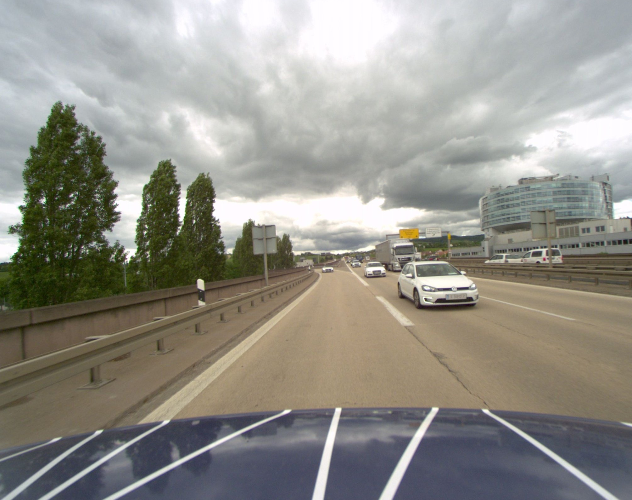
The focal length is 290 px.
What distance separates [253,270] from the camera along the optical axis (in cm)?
7488

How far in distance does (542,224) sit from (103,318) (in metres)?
18.1

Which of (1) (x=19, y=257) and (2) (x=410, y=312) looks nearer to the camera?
(2) (x=410, y=312)

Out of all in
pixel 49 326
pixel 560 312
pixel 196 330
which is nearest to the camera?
pixel 49 326

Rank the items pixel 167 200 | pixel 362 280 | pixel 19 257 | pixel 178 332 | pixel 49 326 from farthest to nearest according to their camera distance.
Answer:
pixel 167 200, pixel 362 280, pixel 19 257, pixel 178 332, pixel 49 326

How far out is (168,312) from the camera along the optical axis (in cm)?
720

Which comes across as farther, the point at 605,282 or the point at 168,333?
the point at 605,282

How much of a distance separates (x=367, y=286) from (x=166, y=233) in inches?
795

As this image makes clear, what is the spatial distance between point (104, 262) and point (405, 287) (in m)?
17.7

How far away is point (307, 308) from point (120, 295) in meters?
14.9

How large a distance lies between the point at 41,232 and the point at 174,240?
11.0 metres

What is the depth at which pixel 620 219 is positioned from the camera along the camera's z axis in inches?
2874

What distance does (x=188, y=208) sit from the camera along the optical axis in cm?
3676

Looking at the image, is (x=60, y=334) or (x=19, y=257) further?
(x=19, y=257)

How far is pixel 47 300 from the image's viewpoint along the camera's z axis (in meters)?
16.7

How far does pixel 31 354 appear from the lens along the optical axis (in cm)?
415

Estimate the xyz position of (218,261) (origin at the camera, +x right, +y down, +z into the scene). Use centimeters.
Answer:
(-1215, 158, 3750)

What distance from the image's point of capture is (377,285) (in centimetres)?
1803

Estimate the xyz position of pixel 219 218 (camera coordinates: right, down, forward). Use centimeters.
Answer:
(-1255, -404, 3948)

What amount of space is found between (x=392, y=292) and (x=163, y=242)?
2188 cm

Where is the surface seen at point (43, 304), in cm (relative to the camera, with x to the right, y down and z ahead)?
(-1419, 293, 1619)

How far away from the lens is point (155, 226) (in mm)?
26423

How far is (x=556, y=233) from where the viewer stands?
554 inches
